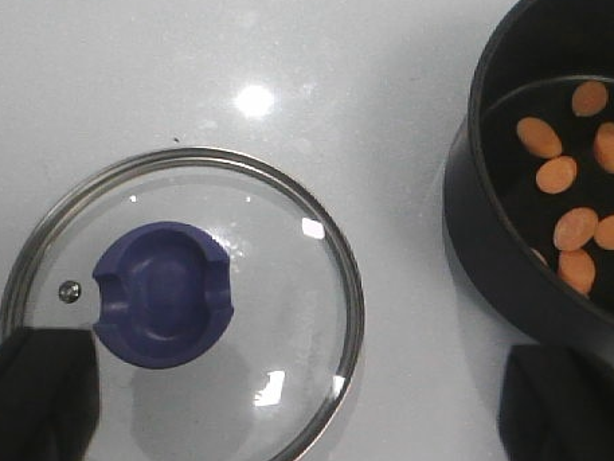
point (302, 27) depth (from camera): 377mm
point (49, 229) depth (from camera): 332mm
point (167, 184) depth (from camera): 345mm
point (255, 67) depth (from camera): 368mm
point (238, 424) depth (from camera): 306mm
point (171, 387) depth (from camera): 311mm
